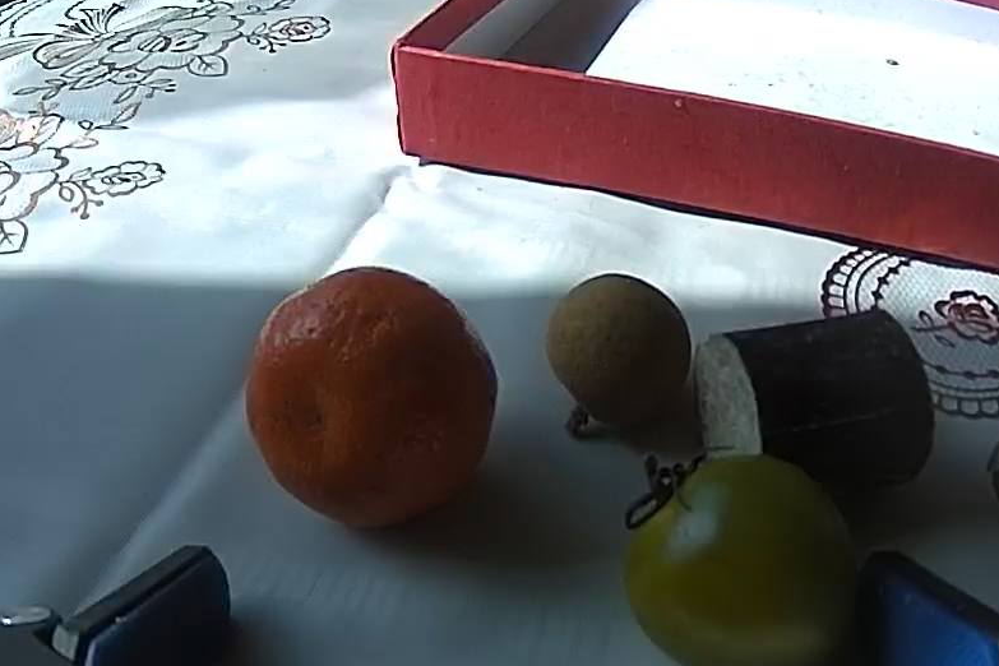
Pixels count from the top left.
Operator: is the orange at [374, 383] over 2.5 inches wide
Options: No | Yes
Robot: No
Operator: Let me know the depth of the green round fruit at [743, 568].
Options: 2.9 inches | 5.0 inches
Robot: 5.0 inches
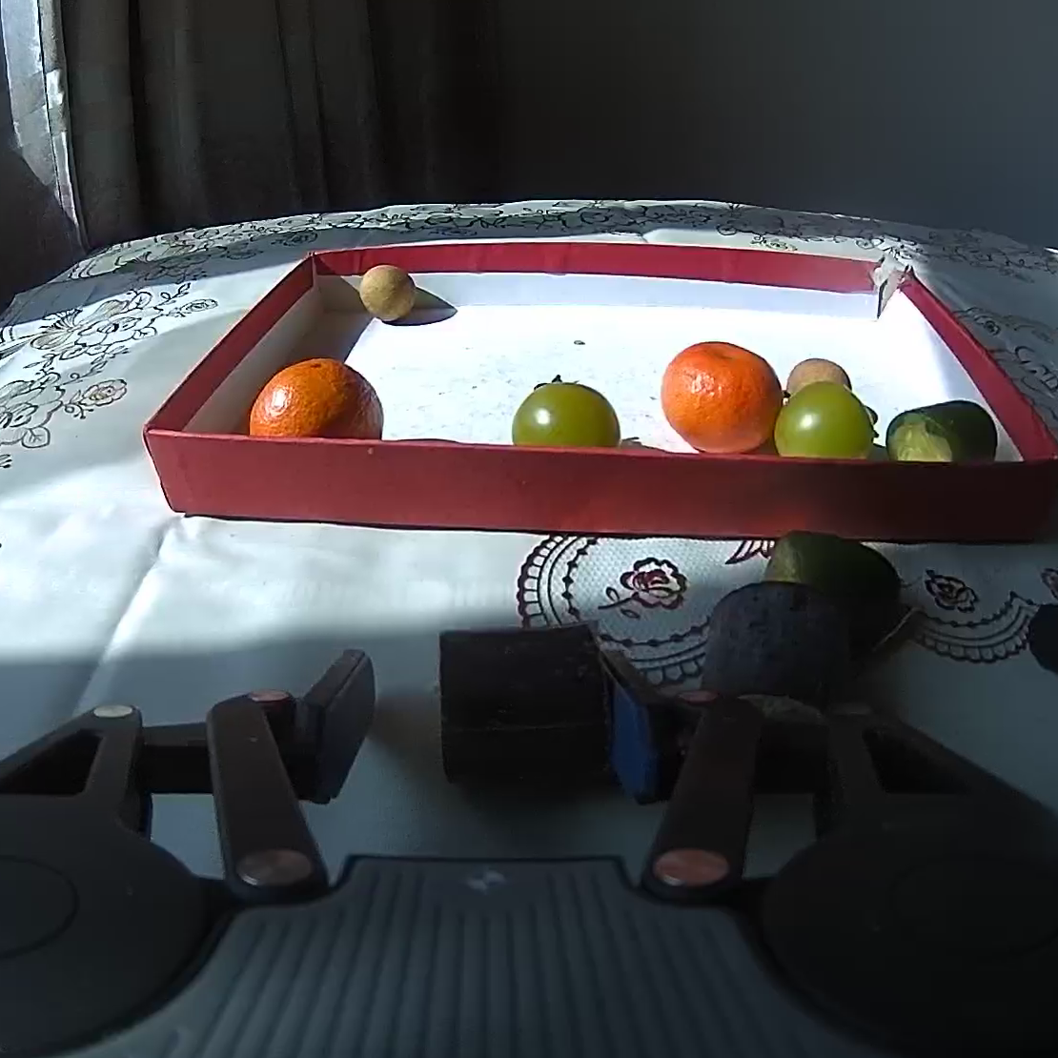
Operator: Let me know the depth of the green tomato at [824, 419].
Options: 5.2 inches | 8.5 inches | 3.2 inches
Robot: 8.5 inches
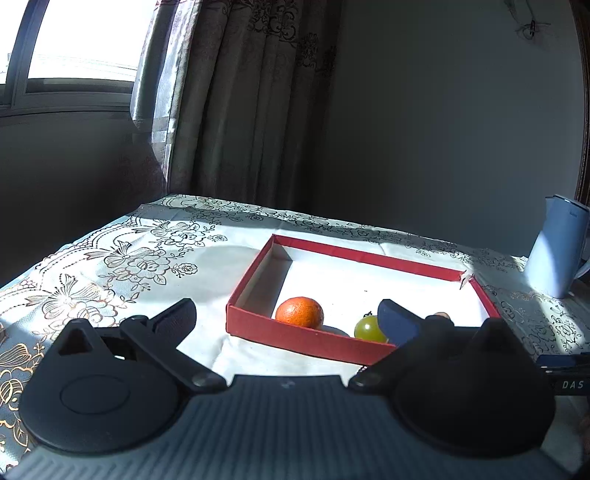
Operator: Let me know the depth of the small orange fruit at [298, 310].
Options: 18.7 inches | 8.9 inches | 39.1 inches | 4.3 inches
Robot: 8.9 inches
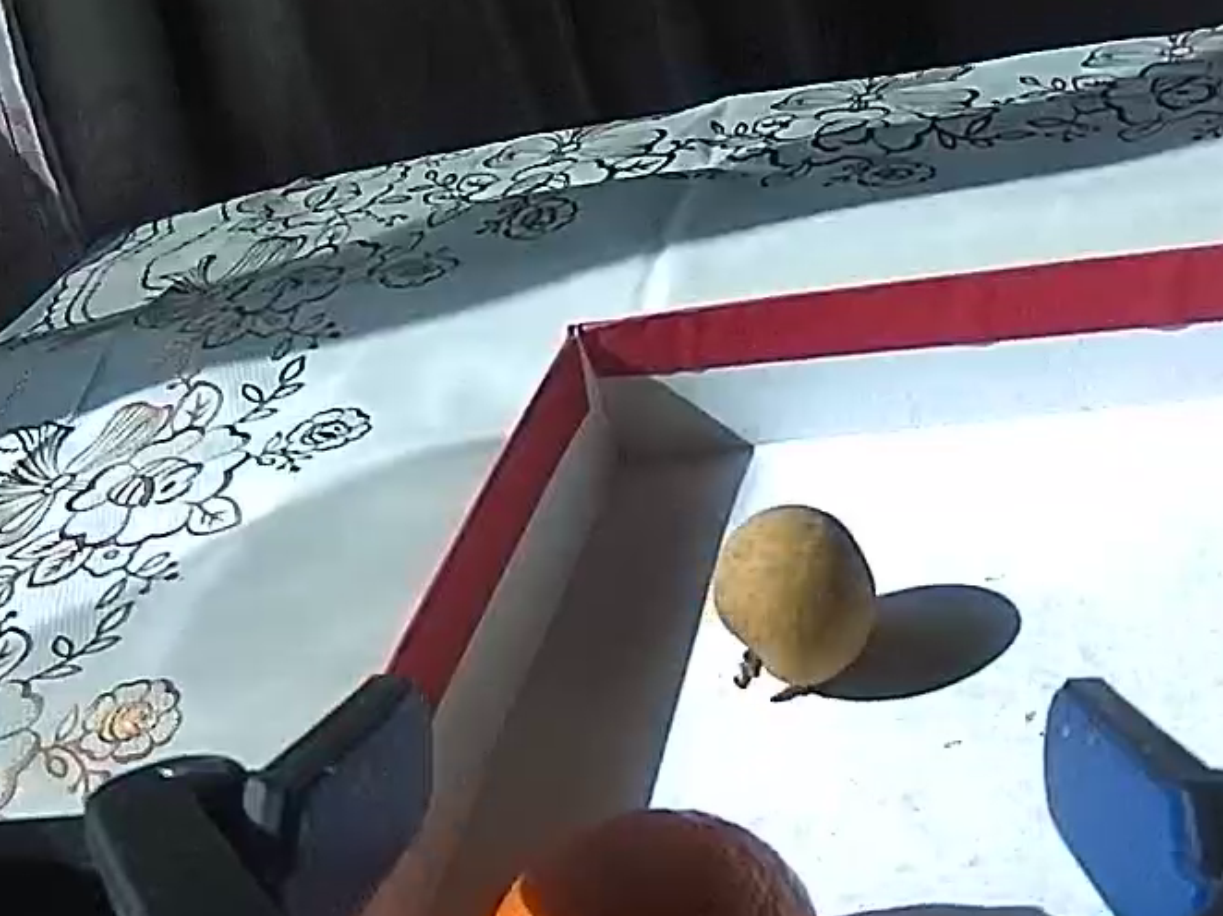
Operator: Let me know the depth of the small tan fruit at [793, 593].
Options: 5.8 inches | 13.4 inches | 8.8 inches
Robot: 8.8 inches
